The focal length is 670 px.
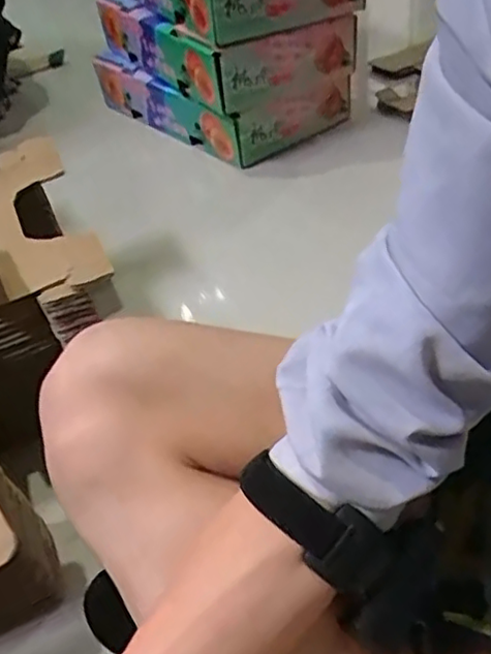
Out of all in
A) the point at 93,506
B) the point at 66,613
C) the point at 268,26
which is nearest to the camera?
the point at 93,506

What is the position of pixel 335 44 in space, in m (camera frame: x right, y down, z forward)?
(0.140, -0.435, 1.029)

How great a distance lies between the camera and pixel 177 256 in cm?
90.4

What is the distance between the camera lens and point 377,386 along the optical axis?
0.290m

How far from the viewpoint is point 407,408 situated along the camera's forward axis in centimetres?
28.7

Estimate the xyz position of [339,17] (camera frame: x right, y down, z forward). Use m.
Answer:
(0.141, -0.462, 0.995)

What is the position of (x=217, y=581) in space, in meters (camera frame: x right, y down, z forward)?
(-0.013, 0.120, 0.315)

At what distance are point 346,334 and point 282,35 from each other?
766 mm

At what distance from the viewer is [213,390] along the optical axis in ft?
1.242

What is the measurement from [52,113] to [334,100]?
2.106 ft

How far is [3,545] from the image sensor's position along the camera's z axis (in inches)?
14.41

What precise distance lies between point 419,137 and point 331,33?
0.810 m

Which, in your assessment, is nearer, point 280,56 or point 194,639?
point 194,639

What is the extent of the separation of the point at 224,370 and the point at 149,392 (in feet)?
0.145

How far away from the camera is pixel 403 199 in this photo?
0.293 metres

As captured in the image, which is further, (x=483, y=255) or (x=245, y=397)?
(x=245, y=397)

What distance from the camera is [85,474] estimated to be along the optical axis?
373 millimetres

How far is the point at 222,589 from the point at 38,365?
347mm

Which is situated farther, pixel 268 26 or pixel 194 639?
pixel 268 26

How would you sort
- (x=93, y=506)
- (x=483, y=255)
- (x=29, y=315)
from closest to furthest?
(x=483, y=255), (x=93, y=506), (x=29, y=315)

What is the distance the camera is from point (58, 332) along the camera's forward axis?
561 millimetres

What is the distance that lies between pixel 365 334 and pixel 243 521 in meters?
0.113

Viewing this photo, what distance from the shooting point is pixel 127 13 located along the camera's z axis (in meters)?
1.201
